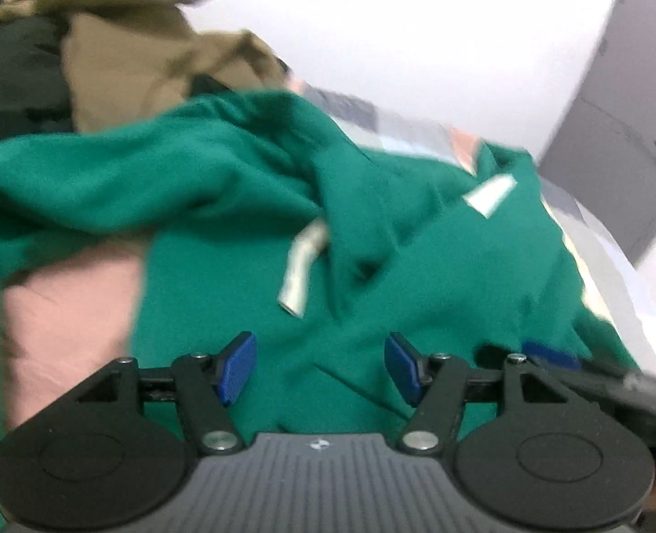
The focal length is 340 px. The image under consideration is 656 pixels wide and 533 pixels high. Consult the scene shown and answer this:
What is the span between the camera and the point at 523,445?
52mm

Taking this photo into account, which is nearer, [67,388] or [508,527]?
[508,527]

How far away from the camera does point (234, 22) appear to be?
1.285 m

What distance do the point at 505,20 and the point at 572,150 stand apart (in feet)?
2.534

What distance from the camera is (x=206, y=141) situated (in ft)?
0.849

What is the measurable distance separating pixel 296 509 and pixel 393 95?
176.2 cm

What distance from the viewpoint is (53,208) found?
0.169 m

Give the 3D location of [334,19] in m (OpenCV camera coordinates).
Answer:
(0.038, -1.148, 1.279)

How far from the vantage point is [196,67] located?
45.6 centimetres

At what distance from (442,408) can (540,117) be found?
6.613ft

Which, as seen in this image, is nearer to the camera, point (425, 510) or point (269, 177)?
point (425, 510)

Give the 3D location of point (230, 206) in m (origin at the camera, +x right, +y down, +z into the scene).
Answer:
(-0.069, -0.042, 0.232)

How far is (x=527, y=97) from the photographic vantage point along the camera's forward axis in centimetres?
142.5

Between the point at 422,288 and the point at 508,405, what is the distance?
140 millimetres

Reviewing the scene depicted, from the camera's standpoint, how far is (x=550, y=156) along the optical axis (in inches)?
62.91

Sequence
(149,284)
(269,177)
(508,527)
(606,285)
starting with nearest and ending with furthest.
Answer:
(508,527), (149,284), (269,177), (606,285)

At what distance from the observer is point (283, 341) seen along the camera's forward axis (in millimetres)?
196

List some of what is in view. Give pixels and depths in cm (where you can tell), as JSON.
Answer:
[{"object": "grey door", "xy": [618, 157]}, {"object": "pale drawstring", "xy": [302, 266], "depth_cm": 24.5}, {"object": "large green hoodie", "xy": [249, 193], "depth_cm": 23.6}, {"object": "white label", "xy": [490, 195]}]
